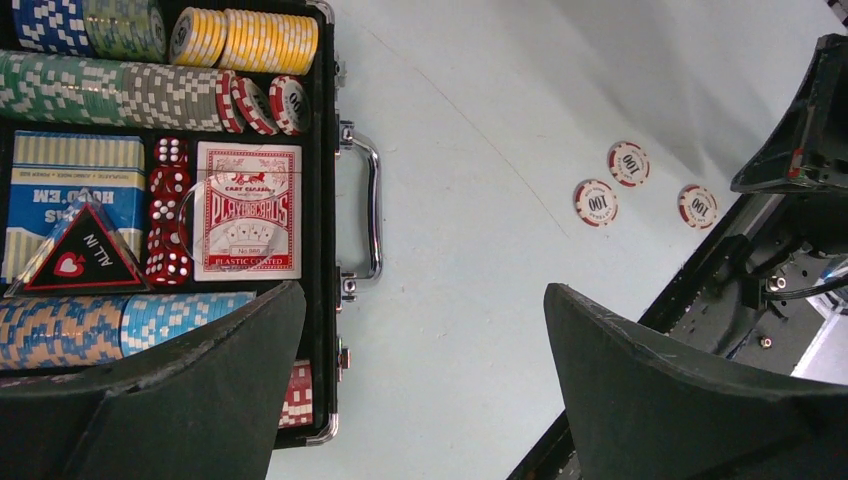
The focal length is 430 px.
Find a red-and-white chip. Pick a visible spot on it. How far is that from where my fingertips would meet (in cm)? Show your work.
Where the fingertips would meet: pixel (419, 292), depth ≈ 14.9 cm
Red-and-white chip: pixel (596, 200), depth ≈ 37.0 cm
Ahead = object depth − fingertip depth = 37.0 − 14.9 = 22.1 cm
Right of the fingertips ≈ 14.9 cm
Down from the fingertips ≈ -5.3 cm
Total distance = √(ahead² + right² + down²) = √(22.1² + 14.9² + (-5.3)²) = 27.2 cm
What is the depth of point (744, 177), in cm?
35.9
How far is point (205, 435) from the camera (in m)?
0.084
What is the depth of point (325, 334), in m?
0.272
